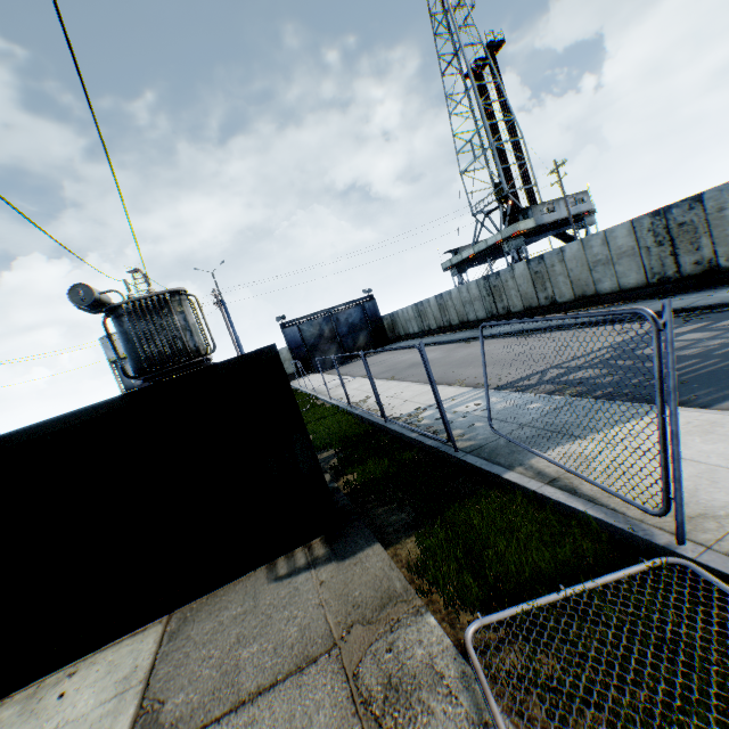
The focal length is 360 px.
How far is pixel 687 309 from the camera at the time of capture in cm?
1188

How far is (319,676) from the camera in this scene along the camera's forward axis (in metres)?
3.25

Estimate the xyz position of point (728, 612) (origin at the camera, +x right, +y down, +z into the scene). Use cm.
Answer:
(262, 178, 262)

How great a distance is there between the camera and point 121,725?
346 cm

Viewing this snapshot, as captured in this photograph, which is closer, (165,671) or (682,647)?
(682,647)

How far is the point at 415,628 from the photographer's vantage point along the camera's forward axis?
340 centimetres

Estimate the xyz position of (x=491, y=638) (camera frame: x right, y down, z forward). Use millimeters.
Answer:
(1132, 2441, 3248)

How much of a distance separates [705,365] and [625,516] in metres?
5.74

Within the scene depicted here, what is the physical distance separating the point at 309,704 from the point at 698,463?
4.88m

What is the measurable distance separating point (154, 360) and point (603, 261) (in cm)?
1977

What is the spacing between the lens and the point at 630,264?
627 inches

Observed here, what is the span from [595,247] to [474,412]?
13438mm

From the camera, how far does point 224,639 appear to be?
4.11m

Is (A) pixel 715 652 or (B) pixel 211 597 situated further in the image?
(B) pixel 211 597

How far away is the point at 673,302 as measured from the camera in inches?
520

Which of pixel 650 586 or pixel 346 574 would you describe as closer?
pixel 650 586

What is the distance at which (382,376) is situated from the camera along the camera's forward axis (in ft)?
69.4

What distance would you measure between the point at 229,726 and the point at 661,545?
4.14 m

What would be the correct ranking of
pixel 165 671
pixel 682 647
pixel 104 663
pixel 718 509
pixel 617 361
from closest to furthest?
pixel 682 647
pixel 718 509
pixel 165 671
pixel 104 663
pixel 617 361

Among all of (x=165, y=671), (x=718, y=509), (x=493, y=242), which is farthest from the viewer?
(x=493, y=242)

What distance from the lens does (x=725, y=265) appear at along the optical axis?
13.0 m

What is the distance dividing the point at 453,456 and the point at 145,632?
528 centimetres

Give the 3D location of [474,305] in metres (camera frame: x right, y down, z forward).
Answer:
(8.14, -4.35, 27.00)
